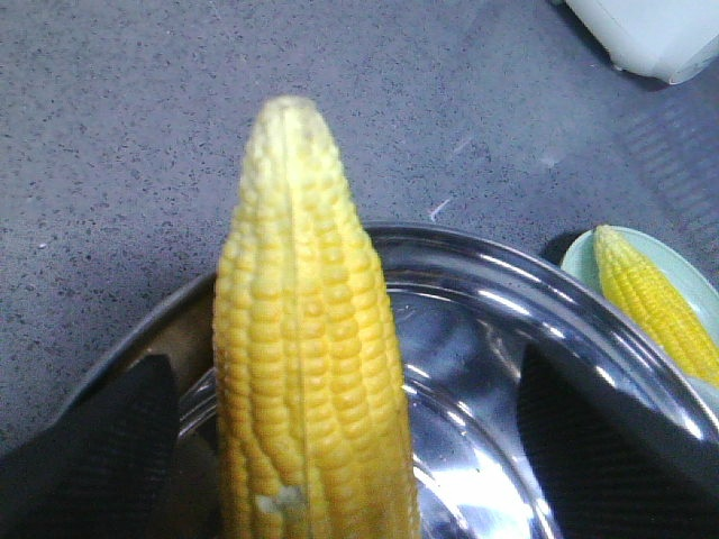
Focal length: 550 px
estimated 3D distance, pixel (142, 183) to pixel (387, 505) (meters) ... 0.227
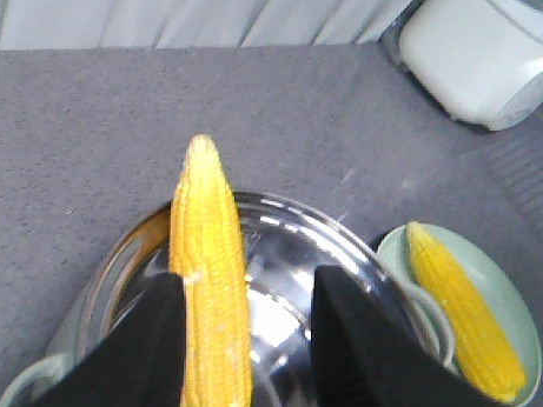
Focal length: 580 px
estimated 3D distance, pixel (226, 321) to pixel (144, 401) (meters) ... 0.281
